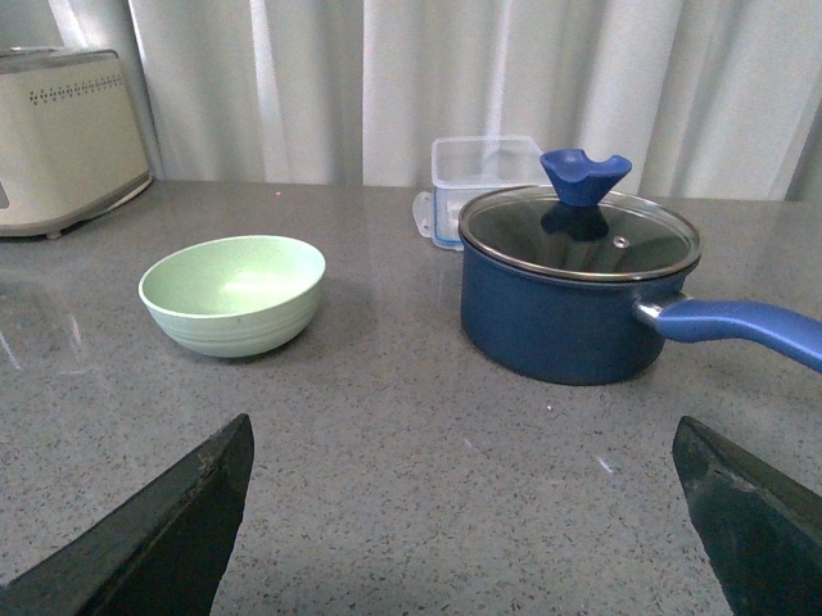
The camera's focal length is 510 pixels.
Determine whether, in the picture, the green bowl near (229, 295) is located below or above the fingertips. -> Above.
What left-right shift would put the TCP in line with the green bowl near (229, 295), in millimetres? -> Left 164 mm.
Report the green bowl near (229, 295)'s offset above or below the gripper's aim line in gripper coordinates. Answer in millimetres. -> Down 135 mm.
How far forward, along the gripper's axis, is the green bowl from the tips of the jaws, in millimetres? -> Roughly 308 mm.
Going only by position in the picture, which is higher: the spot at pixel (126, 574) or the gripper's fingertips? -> The gripper's fingertips.
